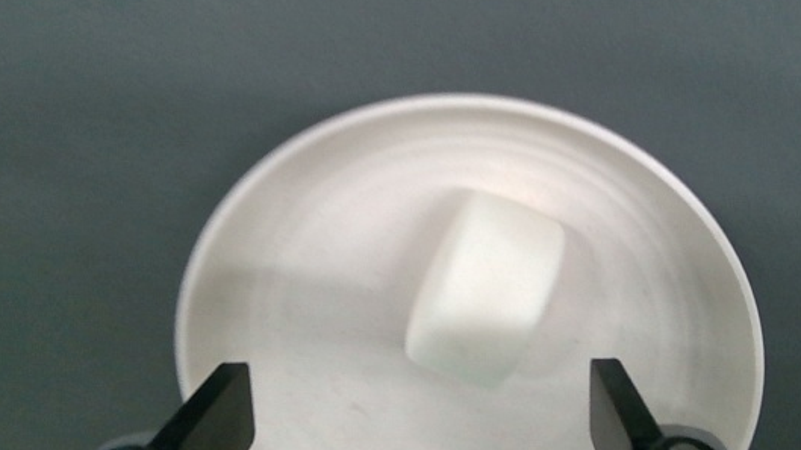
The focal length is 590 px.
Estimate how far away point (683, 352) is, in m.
0.204
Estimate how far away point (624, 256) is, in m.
0.204
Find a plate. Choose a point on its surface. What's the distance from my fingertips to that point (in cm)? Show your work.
Where the fingertips would meet: pixel (423, 399), depth ~ 16.4 cm
Plate: pixel (373, 444), depth ~ 23.0 cm
Forward = object depth - fingertip depth = 23.0 - 16.4 = 6.6 cm
Right of the fingertips ~ -2.4 cm
Down from the fingertips ~ 4.3 cm
Total distance = sqrt(forward**2 + right**2 + down**2) = sqrt(6.6**2 + (-2.4)**2 + 4.3**2) = 8.2 cm
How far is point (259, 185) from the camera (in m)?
0.191
